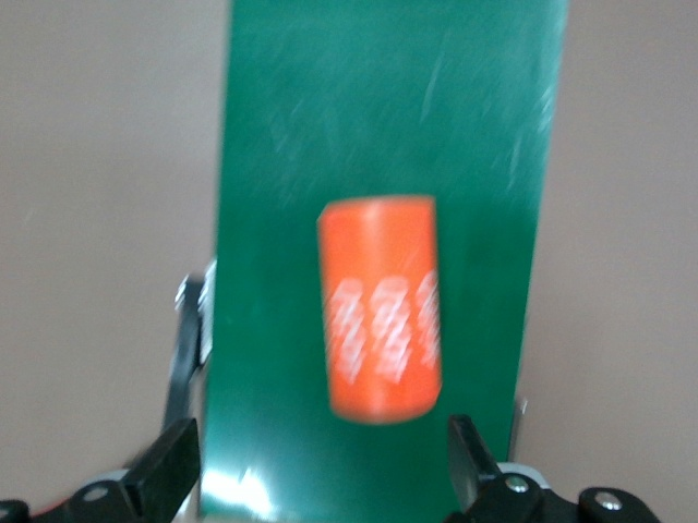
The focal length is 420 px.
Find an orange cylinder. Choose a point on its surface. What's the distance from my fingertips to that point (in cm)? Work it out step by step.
Where the fingertips would meet: at (325, 425), depth ≈ 16.4 cm
Orange cylinder: at (380, 307), depth ≈ 17.7 cm
Ahead = object depth - fingertip depth = 17.7 - 16.4 = 1.3 cm
Right of the fingertips ≈ 2.2 cm
Down from the fingertips ≈ -4.5 cm
Total distance = √(ahead² + right² + down²) = √(1.3² + 2.2² + (-4.5)²) = 5.2 cm
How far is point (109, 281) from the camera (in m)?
0.269
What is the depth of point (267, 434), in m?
0.206
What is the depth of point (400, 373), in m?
0.181
